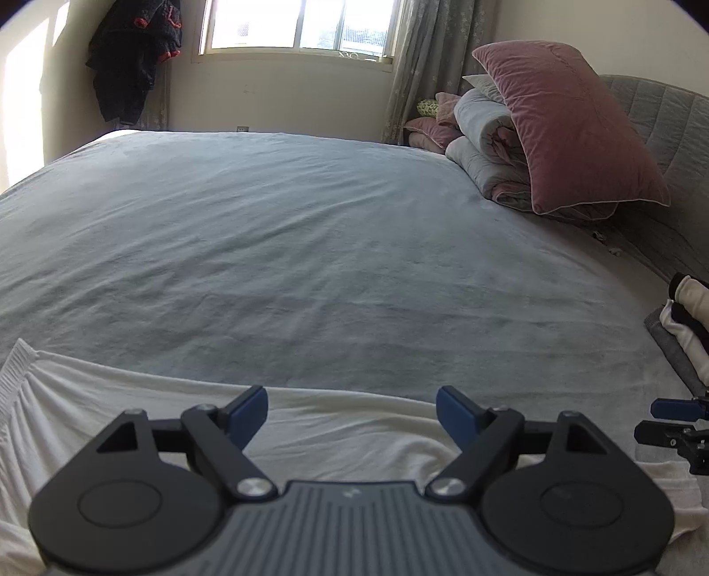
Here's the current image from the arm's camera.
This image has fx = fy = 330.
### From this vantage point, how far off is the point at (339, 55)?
Approximately 178.7 centimeters.

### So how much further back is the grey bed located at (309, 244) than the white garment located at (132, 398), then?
Approximately 23.2 centimeters.

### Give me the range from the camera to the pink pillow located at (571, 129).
Approximately 56.9 centimeters.

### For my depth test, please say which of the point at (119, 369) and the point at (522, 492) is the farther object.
The point at (119, 369).

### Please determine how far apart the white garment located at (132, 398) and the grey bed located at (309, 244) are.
Approximately 30.1 centimeters.

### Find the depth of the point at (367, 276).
Approximately 39.0 centimeters.

